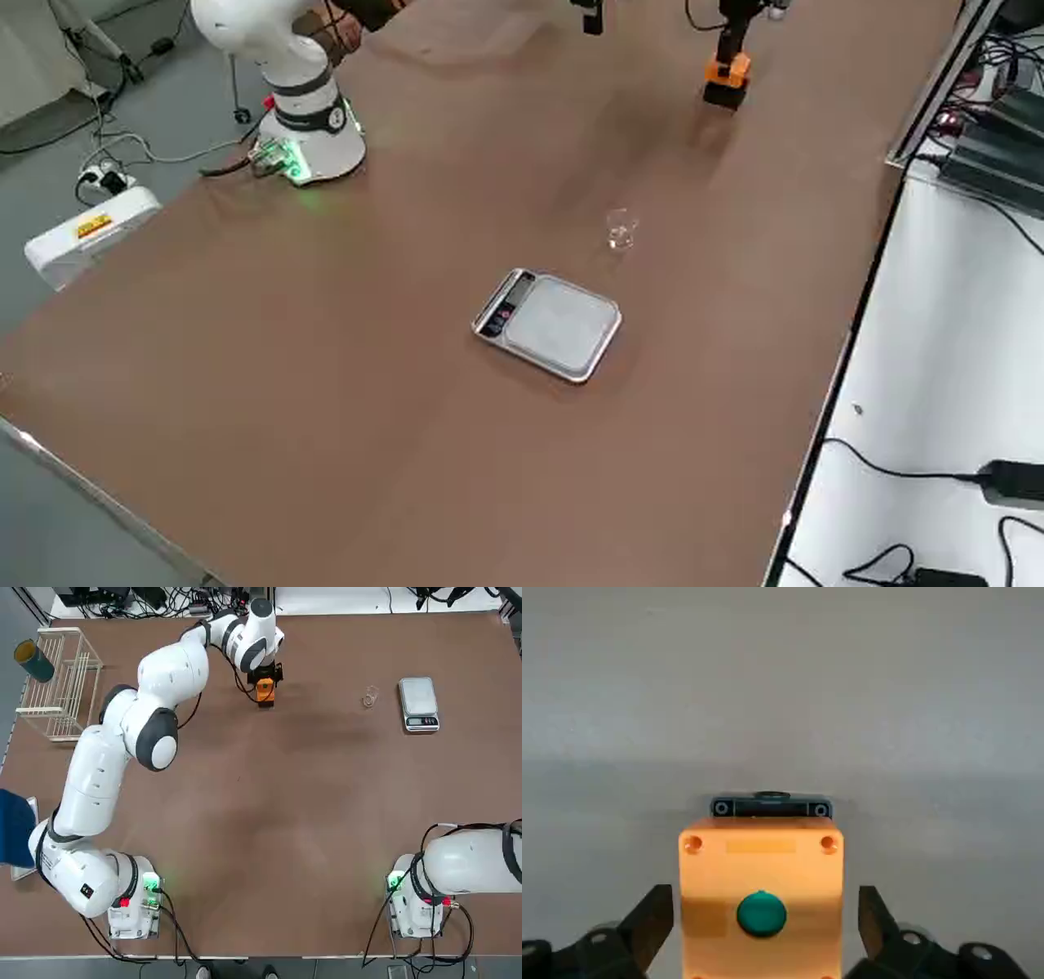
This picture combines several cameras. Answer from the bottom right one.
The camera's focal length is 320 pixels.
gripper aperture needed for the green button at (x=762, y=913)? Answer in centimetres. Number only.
2.1
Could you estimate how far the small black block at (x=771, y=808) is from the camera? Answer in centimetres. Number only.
18.0
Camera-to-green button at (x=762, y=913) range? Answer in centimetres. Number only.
13.2
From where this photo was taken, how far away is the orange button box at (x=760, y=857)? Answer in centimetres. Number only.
13.1
